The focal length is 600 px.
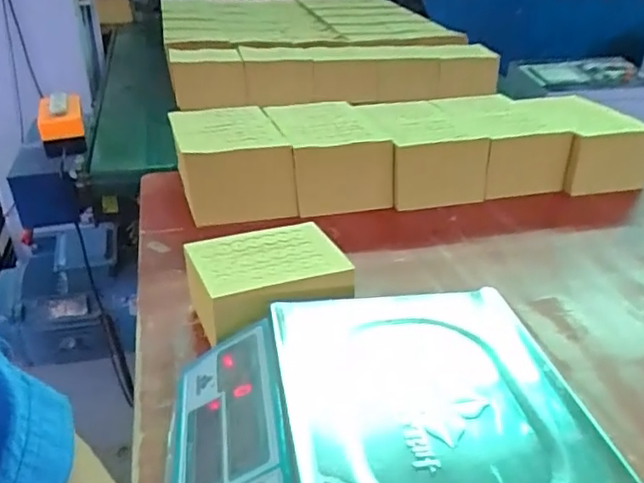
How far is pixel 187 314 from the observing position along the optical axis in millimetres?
701

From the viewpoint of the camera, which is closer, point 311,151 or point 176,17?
point 311,151

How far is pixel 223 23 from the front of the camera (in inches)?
63.34

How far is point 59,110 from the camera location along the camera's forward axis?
1.005m

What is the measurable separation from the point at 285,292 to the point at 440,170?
46.1 cm

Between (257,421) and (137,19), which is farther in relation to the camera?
(137,19)

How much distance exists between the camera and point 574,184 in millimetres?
1060

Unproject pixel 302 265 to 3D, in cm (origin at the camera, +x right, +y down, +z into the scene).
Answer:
(-2.1, 2.6, 65.0)

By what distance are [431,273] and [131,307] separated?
3.046ft

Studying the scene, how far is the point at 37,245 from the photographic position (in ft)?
5.064

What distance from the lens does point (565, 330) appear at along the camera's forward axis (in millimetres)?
724

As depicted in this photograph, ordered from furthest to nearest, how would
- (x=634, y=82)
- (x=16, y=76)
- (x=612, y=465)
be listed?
1. (x=634, y=82)
2. (x=16, y=76)
3. (x=612, y=465)

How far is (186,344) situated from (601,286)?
0.569m

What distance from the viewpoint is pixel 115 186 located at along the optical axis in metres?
1.028

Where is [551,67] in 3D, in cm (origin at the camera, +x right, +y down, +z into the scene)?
(88.5, -66.9, 229.5)

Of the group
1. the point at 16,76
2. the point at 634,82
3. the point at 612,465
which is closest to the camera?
the point at 612,465

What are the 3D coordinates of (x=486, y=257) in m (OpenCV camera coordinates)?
(0.234, 0.022, 0.848)

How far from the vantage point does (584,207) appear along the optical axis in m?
1.080

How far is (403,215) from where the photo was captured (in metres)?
0.958

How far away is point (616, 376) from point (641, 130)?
1.872ft

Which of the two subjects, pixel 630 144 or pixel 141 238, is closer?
pixel 141 238

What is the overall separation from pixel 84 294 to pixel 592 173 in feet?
3.868

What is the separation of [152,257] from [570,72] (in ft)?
6.663
